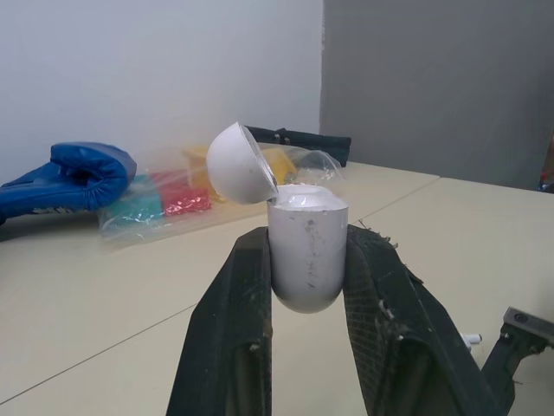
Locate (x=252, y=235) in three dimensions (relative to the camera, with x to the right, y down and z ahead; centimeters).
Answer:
(-0.7, 0.7, 8.8)

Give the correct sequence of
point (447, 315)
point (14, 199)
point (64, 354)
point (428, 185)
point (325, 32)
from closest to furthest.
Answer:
point (447, 315)
point (64, 354)
point (14, 199)
point (428, 185)
point (325, 32)

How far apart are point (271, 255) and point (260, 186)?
17 mm

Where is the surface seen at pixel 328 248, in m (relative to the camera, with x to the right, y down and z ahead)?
(0.012, 0.009, 0.078)

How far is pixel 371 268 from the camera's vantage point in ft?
0.232

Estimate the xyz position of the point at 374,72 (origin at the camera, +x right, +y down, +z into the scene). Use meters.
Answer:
(0.235, -0.331, 0.828)

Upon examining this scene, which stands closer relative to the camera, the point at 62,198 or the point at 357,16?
the point at 62,198

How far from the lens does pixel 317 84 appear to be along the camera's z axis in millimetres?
907

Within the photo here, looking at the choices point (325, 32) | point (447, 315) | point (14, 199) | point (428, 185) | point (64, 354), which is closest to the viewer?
point (447, 315)

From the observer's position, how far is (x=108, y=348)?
244mm

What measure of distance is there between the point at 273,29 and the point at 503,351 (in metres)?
0.782

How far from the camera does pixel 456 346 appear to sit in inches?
2.30

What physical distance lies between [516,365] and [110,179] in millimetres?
432

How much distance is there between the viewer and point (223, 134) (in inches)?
3.26

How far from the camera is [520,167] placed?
0.833 metres

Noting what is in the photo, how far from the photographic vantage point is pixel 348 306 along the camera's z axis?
82mm

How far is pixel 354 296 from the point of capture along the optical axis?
77 millimetres

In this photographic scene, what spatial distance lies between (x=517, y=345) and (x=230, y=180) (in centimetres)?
19.0

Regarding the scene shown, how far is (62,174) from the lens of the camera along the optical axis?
481mm

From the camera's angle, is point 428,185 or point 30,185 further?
point 428,185

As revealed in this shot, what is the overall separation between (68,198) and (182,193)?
13.6 centimetres

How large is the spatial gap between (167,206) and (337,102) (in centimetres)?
61.6

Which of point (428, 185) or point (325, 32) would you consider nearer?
point (428, 185)
